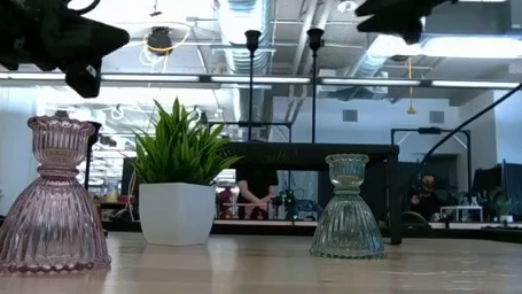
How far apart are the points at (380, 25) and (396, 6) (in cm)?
5.2
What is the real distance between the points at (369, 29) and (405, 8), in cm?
6.1
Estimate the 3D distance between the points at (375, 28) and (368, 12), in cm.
4.4
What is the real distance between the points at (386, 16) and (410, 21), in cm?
5.5
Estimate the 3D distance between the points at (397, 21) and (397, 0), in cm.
6.1
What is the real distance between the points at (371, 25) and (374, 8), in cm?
4.5
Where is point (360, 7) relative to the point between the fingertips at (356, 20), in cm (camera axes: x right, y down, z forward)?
0.1, -0.9, -2.2
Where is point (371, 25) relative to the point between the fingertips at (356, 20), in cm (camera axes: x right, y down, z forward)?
2.6, 0.5, 1.0
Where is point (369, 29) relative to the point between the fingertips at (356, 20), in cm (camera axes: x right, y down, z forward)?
2.5, 0.9, 1.2
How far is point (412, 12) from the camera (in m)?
0.578
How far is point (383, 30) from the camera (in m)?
0.587
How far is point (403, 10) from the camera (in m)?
0.585
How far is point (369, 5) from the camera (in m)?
0.545
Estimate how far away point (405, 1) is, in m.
0.520
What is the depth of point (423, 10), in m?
0.559
